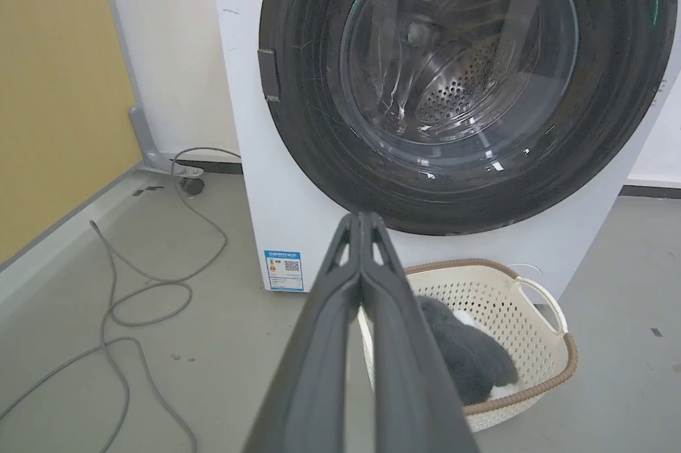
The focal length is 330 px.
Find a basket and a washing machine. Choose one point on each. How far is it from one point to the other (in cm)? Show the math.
Basket: pixel (474, 284), depth ≈ 61.2 cm
Washing machine: pixel (450, 91), depth ≈ 48.6 cm
Offset across the image ≈ 32.6 cm
Depth offset = 61.2 − 48.6 = 12.6 cm
Distance = √(offset across the image² + depth offset²) = √(32.6² + 12.6²) = 35.0 cm
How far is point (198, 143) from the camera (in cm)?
109.2
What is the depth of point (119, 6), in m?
0.868
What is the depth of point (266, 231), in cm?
59.4
